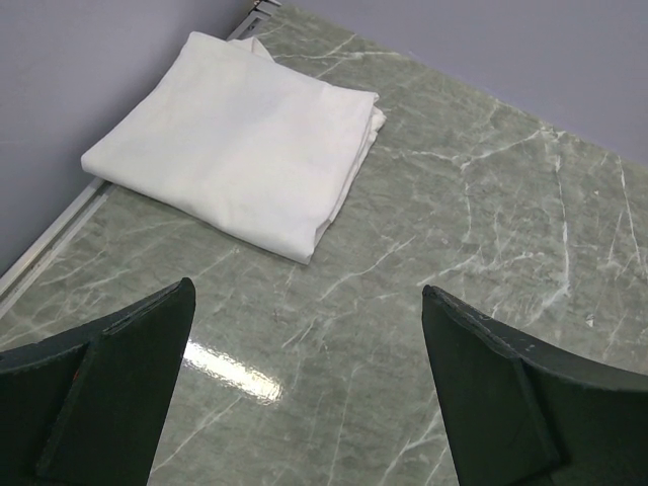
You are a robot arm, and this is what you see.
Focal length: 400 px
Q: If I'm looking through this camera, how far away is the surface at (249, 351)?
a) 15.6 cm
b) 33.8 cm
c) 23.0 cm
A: b
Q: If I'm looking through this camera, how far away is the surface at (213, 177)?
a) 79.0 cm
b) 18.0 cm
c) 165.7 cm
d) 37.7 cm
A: d
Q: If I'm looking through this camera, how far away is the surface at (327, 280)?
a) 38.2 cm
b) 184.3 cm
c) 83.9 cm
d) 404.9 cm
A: a
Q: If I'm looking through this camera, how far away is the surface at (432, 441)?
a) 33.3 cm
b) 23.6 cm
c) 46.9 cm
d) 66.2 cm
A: a
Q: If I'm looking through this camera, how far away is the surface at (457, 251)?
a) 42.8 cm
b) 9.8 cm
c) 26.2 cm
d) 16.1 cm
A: a
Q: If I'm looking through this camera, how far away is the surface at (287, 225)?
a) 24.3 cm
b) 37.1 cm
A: b
